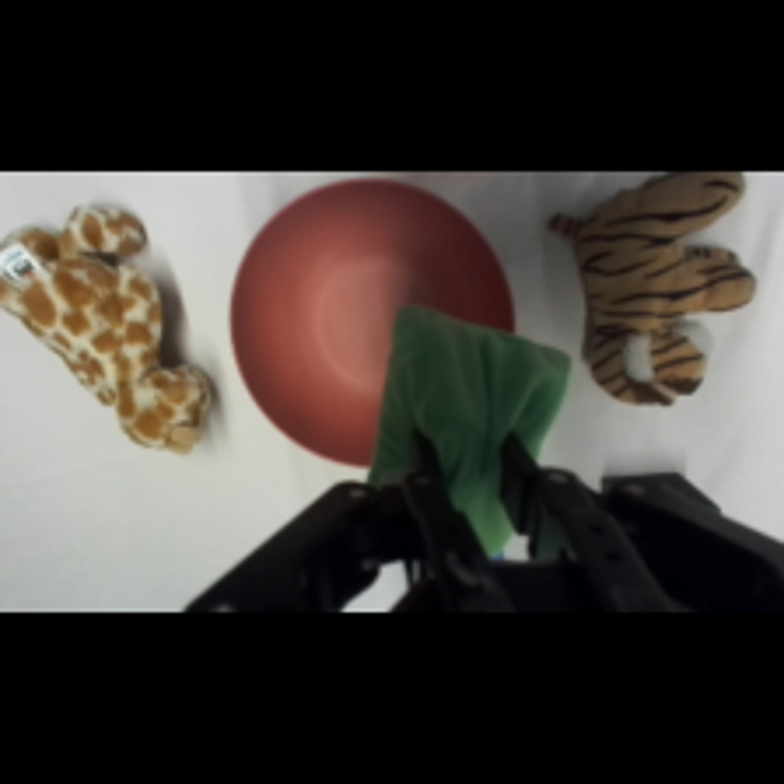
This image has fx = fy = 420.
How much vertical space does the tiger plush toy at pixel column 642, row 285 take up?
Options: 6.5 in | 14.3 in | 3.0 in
3.0 in

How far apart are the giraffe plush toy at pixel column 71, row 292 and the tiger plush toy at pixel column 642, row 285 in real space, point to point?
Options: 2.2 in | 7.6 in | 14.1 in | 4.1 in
14.1 in

